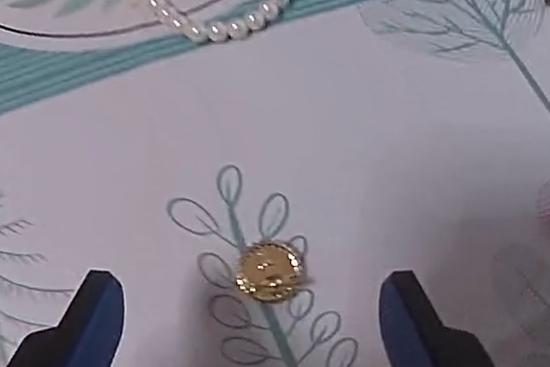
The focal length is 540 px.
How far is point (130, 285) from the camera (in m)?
0.16
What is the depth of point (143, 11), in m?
0.21
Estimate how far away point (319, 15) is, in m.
0.21
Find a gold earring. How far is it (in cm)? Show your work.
Location: (268, 272)
Edges: (239, 261), (305, 283)
Span in pixels = √((305 − 239)² + (283 − 261)²) = 70 px
Actual span ≈ 2.2 cm
Distance = focal length × actual span / span in pixels = 540 × 2.2 / 70 = 17.0 cm
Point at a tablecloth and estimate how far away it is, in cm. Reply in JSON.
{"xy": [444, 109], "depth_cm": 19.1}
